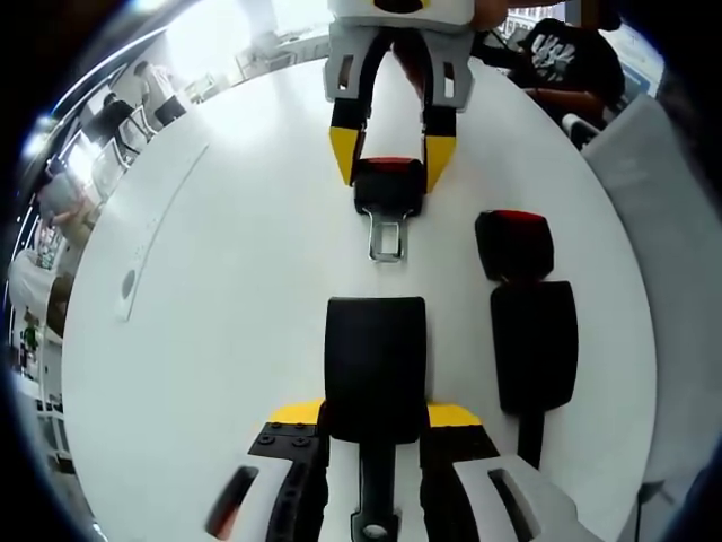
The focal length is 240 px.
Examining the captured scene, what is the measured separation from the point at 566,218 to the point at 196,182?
1.311 ft

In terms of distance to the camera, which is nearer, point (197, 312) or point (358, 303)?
point (358, 303)

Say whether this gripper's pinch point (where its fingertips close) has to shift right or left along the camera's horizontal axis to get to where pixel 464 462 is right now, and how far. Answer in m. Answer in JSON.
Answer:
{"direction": "right", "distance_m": 0.024}

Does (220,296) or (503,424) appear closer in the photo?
(503,424)

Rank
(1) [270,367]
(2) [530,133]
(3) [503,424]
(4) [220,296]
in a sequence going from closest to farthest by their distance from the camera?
1. (3) [503,424]
2. (1) [270,367]
3. (4) [220,296]
4. (2) [530,133]

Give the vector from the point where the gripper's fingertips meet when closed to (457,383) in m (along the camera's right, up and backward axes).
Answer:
(0.043, 0.006, -0.004)

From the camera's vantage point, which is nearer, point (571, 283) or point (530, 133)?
point (571, 283)

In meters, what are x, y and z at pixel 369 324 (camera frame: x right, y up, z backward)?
(-0.001, -0.017, -0.109)

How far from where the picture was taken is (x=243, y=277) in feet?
0.513

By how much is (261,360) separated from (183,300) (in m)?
0.099

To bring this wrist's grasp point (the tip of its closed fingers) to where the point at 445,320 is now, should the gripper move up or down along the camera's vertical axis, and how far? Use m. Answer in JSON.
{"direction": "up", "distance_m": 0.040}

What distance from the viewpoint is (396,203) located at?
154mm

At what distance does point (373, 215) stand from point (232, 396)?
0.155 meters

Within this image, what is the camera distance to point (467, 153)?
0.609ft

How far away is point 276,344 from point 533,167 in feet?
0.887

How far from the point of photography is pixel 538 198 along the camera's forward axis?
162 mm

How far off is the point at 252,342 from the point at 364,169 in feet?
0.473

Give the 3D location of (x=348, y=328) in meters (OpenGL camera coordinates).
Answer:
(-0.011, -0.018, -0.109)

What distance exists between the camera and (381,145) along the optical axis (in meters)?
0.196

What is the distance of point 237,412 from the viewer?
0.121 m

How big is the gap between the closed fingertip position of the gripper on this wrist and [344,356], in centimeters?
3.4

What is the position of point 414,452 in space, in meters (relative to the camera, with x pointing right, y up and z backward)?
(0.023, -0.089, -0.107)

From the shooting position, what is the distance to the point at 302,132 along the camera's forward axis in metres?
0.220

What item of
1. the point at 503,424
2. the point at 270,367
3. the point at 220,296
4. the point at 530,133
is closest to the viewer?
the point at 503,424

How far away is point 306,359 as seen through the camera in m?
0.132

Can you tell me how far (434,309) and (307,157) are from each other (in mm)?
181

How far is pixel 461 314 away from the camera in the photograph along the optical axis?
133mm
